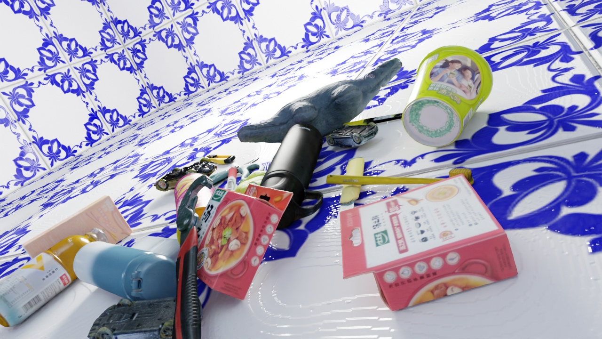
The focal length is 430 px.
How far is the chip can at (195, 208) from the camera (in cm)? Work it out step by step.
Edge pixels: (209, 177), (179, 242)
True span across the line of sight ≈ 11.0 cm
Span in pixels = √((209 - 179)² + (242 - 177)²) = 72 px
Depth = focal length · true span / span in pixels = 430 · 11.0 / 72 = 65.7 cm
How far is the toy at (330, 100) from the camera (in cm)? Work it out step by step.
Edge pixels: (240, 141), (402, 65)
True span across the line of sight ≈ 34.4 cm
Span in pixels = √((402 - 240)² + (141 - 65)²) = 179 px
Depth = focal length · true span / span in pixels = 430 · 34.4 / 179 = 82.6 cm
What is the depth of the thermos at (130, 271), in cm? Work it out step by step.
Edge pixels: (73, 261), (176, 284)
True span across the line of sight ≈ 13.9 cm
Span in pixels = √((176 - 73)² + (284 - 261)²) = 106 px
Depth = focal length · true span / span in pixels = 430 · 13.9 / 106 = 56.4 cm
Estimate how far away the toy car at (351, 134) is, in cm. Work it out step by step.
Edge pixels: (325, 136), (377, 132)
True span across the line of sight ≈ 8.9 cm
Span in pixels = √((377 - 325)² + (136 - 132)²) = 52 px
Depth = focal length · true span / span in pixels = 430 · 8.9 / 52 = 73.6 cm
